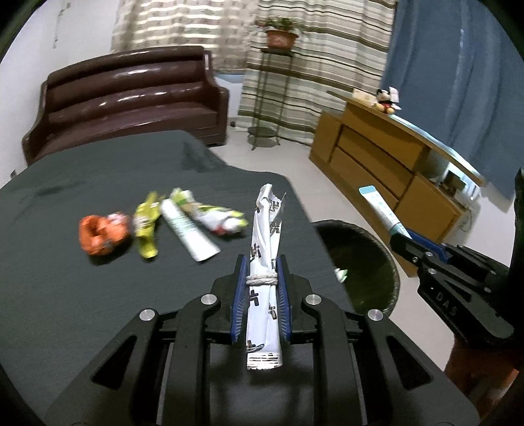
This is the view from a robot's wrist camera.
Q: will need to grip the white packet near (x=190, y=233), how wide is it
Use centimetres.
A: About 2.2 cm.
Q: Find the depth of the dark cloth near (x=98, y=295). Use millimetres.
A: About 127 mm.
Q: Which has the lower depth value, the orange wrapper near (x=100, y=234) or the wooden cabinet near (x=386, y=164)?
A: The orange wrapper.
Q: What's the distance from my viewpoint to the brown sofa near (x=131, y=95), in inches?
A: About 52.4 in.
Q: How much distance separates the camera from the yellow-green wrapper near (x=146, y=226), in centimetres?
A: About 17.5 cm.
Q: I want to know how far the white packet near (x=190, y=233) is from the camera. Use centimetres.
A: About 19.6 cm.
